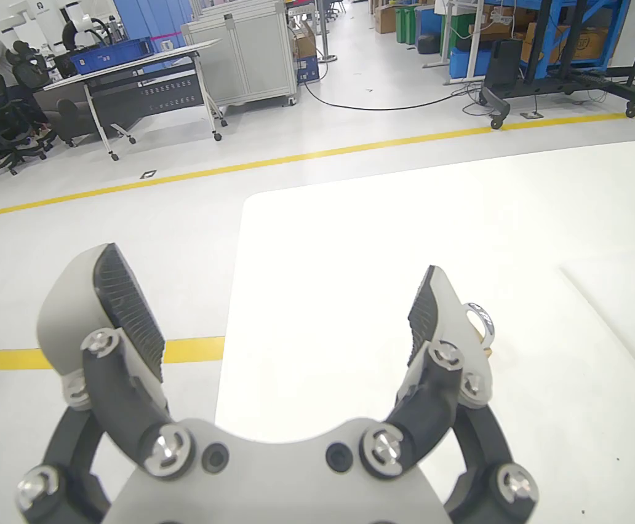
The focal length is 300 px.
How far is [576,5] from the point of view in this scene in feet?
6.102

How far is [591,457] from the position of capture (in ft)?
0.751

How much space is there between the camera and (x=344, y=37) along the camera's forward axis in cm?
494.3

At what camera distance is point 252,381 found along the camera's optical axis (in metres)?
0.291

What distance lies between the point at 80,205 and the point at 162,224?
90.7 centimetres

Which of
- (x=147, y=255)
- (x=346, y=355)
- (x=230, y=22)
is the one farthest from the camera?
(x=230, y=22)

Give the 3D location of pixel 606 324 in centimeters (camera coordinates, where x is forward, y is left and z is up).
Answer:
(29.9, -28.3, -6.1)

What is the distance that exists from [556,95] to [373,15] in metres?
5.204

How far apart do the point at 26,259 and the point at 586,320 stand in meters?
2.456

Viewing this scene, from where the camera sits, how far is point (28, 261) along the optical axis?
1584mm

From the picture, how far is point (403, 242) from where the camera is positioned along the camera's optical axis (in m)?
0.401

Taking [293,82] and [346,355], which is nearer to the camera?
[346,355]

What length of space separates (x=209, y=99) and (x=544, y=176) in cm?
274.7

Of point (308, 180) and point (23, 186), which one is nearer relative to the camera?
point (308, 180)

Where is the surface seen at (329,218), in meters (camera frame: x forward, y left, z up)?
(0.448, -0.018, 0.066)

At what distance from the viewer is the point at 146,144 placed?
2653 millimetres

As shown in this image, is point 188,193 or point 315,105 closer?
point 188,193

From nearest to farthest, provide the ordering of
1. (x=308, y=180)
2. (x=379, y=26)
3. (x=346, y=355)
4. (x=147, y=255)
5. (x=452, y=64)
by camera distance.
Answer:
(x=346, y=355) < (x=147, y=255) < (x=308, y=180) < (x=452, y=64) < (x=379, y=26)

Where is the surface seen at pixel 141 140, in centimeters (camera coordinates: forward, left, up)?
(274.0, 177.9, 123.3)

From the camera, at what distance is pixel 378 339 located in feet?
1.023

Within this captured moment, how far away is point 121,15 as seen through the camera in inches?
172.24

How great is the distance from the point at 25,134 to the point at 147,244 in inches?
113.45

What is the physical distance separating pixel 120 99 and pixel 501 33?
3.375 meters
